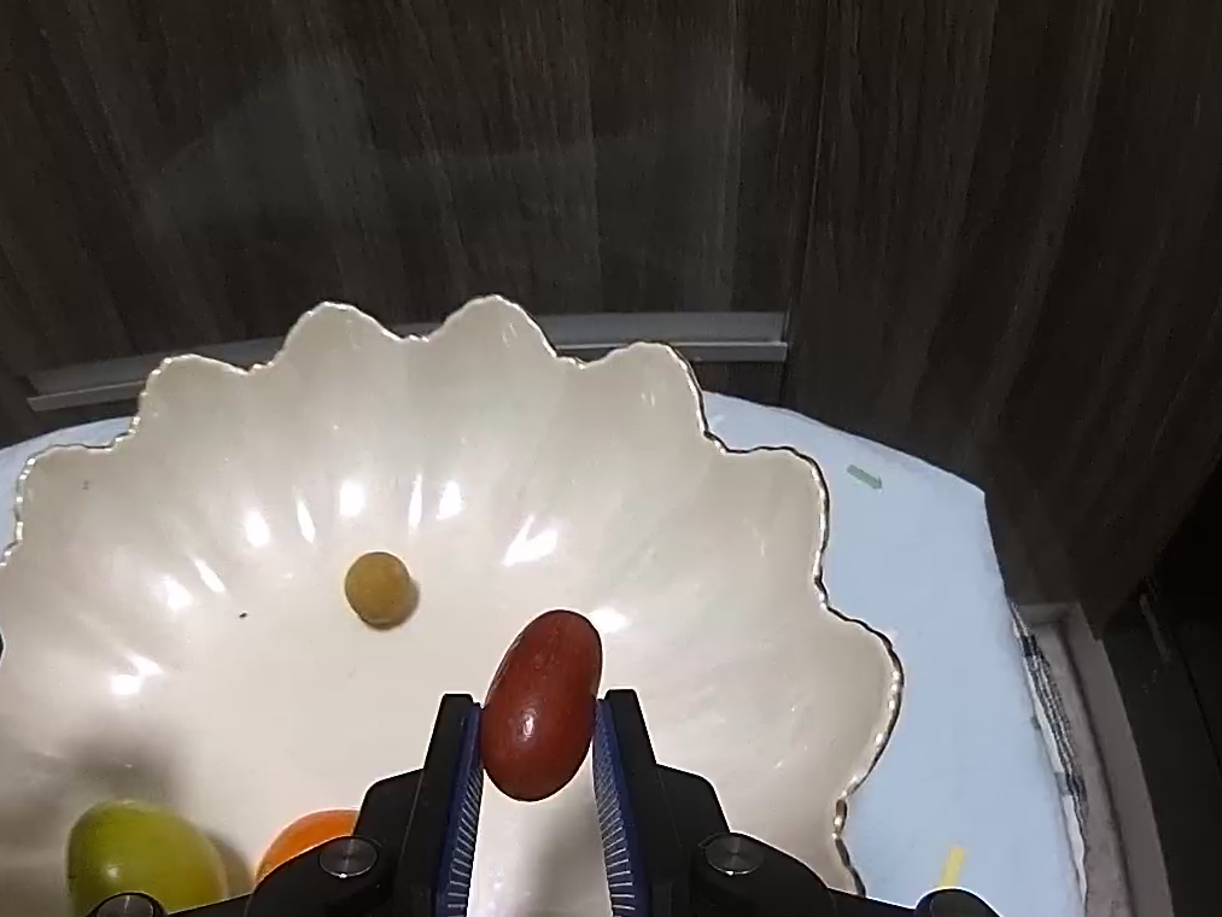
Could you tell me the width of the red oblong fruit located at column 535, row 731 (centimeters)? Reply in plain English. About 1.7cm, judging by the image.
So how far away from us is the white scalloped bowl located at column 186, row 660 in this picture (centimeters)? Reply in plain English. About 24.3cm.
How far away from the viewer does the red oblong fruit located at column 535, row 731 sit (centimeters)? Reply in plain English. 10.9cm, roughly.
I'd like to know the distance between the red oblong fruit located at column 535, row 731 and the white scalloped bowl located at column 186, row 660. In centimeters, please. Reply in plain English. About 18.4cm.
